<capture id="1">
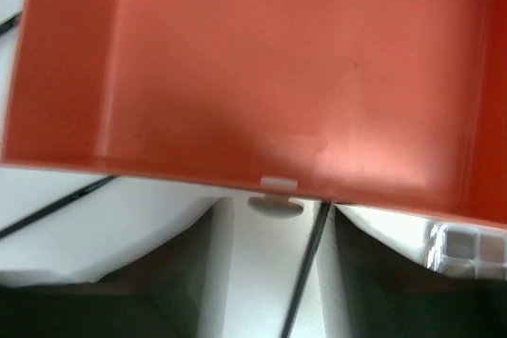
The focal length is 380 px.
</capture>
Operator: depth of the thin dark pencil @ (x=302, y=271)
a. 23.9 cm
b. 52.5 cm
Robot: a.
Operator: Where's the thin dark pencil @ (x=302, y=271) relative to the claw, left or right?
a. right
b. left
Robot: a.
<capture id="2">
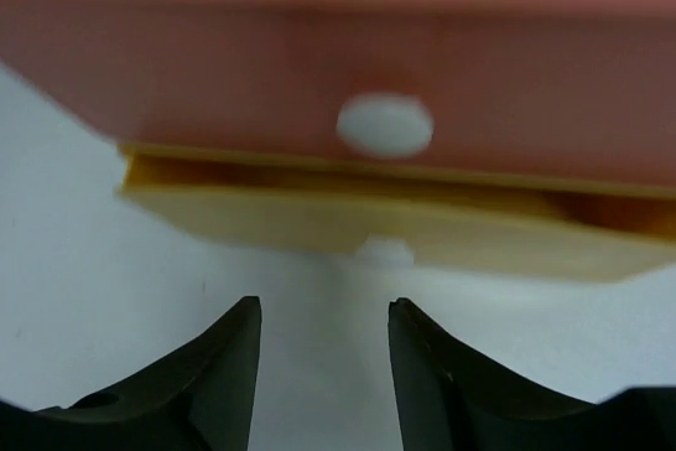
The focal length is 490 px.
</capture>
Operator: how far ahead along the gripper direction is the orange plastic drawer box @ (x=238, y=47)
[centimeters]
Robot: 0.9 cm
